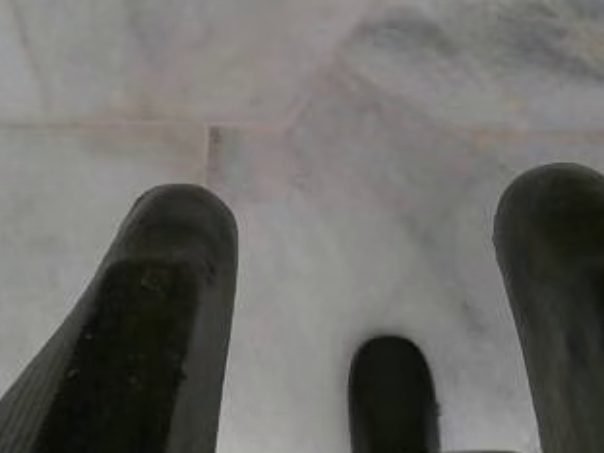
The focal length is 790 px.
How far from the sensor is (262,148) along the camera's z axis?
66.9 centimetres

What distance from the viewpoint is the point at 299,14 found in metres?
0.67

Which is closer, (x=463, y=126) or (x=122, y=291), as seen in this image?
(x=122, y=291)

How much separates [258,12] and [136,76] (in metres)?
0.12

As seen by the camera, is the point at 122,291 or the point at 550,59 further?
the point at 550,59

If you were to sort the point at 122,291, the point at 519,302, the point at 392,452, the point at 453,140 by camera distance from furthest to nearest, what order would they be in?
the point at 453,140 > the point at 392,452 > the point at 519,302 > the point at 122,291

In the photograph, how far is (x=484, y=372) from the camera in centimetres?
64.5

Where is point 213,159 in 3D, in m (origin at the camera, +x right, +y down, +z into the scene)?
(-0.075, -0.057, 0.671)

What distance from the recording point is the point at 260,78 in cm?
67.2

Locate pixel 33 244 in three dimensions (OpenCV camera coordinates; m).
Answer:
(-0.228, 0.015, 0.677)

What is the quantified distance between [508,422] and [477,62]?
0.30 meters

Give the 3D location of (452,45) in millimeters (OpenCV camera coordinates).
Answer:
(128, -155, 664)

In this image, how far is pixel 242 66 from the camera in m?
0.67

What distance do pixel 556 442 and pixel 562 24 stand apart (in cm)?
63.9

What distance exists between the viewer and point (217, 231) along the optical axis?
9.1 cm

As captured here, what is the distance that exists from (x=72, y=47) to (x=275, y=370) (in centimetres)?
32.9

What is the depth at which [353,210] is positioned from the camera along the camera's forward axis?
2.166 ft

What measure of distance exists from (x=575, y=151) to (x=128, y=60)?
388mm

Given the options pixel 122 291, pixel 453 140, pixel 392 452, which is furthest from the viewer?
pixel 453 140

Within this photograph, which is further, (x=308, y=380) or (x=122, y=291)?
(x=308, y=380)

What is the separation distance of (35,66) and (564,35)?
0.46m

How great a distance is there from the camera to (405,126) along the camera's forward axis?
0.66 m

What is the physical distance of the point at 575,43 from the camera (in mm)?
658
